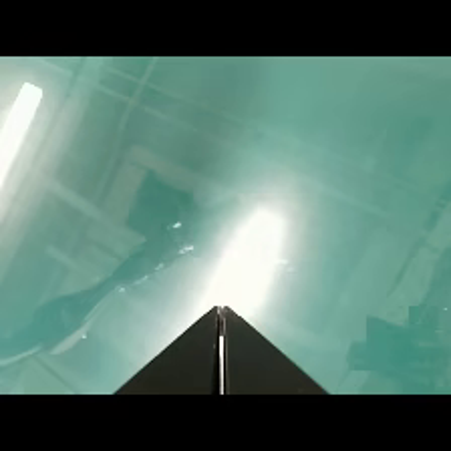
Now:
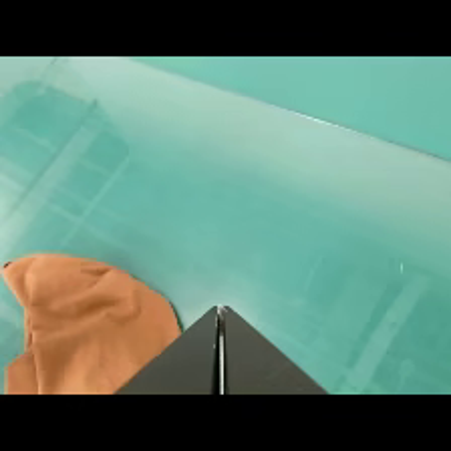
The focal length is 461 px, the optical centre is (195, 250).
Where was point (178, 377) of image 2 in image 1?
on the gripper
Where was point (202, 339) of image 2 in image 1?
on the gripper
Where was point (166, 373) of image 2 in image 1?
on the gripper
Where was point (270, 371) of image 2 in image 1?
on the gripper
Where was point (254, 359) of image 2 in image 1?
on the gripper
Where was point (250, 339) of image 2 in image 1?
on the gripper
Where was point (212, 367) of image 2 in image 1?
on the gripper
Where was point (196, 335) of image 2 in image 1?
on the gripper
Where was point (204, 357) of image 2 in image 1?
on the gripper
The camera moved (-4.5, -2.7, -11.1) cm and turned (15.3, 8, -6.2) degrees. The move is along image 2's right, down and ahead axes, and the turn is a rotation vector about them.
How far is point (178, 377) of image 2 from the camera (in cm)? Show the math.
In image 1: it moves with the camera, so can't triangulate
Estimated depth ≈ 11.2 cm
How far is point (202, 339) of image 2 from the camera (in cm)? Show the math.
In image 1: it moves with the camera, so can't triangulate
Estimated depth ≈ 13.5 cm
